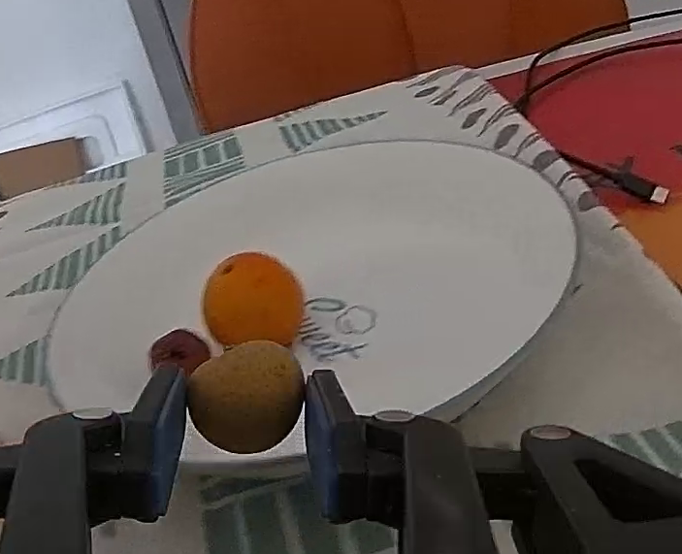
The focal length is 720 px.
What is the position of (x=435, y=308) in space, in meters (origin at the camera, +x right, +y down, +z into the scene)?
(0.036, 0.012, 0.278)

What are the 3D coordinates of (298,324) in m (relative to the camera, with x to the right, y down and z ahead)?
(-0.016, 0.018, 0.281)

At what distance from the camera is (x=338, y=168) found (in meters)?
0.35

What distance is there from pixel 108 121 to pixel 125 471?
5.563 feet

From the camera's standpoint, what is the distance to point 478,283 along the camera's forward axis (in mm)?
274

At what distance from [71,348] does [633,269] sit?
0.21 m

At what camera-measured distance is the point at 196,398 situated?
5.10 inches

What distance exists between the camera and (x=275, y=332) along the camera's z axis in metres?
0.28

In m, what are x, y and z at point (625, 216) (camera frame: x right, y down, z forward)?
(0.133, -0.026, 0.320)

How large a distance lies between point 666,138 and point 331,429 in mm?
339

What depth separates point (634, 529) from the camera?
2.69 inches

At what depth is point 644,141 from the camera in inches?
14.85

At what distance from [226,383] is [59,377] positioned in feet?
0.46

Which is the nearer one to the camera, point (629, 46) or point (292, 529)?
point (292, 529)

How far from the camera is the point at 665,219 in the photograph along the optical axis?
0.31 m

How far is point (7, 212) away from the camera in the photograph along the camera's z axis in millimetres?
511

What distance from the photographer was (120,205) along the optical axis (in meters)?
0.45

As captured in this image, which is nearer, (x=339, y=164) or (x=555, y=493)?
(x=555, y=493)

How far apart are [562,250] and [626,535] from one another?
18.3cm

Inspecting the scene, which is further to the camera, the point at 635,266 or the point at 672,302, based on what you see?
the point at 635,266

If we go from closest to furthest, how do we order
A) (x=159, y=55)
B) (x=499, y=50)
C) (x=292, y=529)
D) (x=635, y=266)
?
(x=292, y=529) < (x=635, y=266) < (x=499, y=50) < (x=159, y=55)

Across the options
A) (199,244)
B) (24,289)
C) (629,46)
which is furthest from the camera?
(629,46)

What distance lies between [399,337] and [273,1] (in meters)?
0.54
